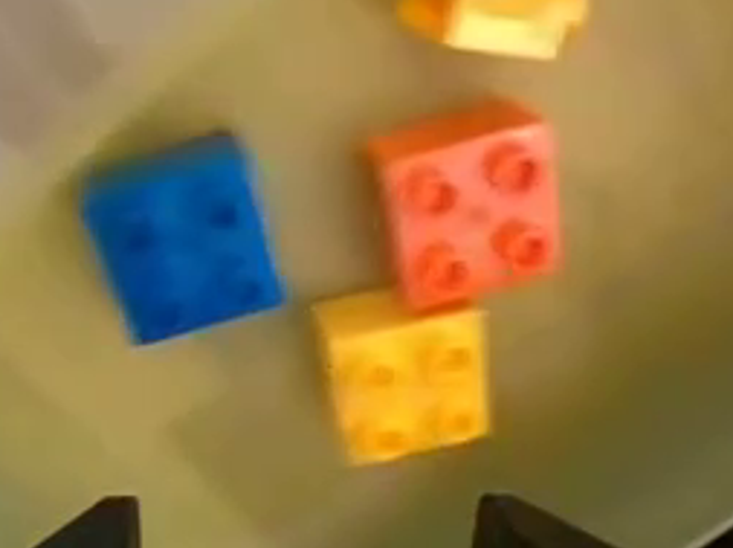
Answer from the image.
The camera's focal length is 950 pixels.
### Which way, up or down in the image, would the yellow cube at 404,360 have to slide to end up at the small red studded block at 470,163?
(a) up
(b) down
a

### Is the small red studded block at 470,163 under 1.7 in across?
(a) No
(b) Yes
b

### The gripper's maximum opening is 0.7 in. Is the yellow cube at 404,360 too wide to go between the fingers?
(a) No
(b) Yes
b

